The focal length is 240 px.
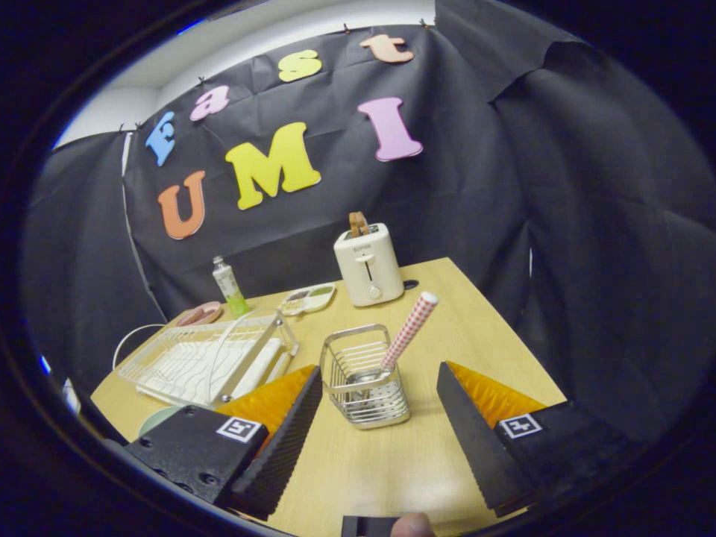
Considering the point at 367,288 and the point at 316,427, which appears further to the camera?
the point at 367,288

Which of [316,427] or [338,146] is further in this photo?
[338,146]

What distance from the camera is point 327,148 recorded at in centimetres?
74.3

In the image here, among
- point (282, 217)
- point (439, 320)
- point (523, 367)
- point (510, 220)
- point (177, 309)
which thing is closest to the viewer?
point (523, 367)

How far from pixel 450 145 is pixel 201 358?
100.8 cm

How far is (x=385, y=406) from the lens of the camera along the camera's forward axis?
0.20 metres

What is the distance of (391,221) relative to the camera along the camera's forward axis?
782mm

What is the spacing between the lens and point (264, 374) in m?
0.33

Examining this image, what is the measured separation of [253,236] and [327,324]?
0.56 meters

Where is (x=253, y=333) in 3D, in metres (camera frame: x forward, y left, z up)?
(0.503, 0.245, -0.170)

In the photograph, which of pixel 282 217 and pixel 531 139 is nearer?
pixel 531 139

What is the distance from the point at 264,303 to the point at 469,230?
2.437ft

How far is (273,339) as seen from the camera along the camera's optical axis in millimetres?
443

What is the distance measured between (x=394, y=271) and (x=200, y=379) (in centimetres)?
47.4

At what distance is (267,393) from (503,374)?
0.24m

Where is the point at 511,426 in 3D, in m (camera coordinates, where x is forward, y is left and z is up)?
(0.054, -0.054, -0.066)

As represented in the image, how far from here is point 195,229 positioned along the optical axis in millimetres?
850

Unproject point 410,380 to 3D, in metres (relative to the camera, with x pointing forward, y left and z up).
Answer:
(0.258, -0.061, -0.157)

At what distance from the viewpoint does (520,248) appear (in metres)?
0.71

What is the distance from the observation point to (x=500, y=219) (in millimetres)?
692

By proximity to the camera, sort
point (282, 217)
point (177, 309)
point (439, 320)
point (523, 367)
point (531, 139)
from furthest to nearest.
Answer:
point (177, 309), point (282, 217), point (531, 139), point (439, 320), point (523, 367)

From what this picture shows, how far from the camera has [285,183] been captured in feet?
2.59

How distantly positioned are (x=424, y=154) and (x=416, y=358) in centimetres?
72.8
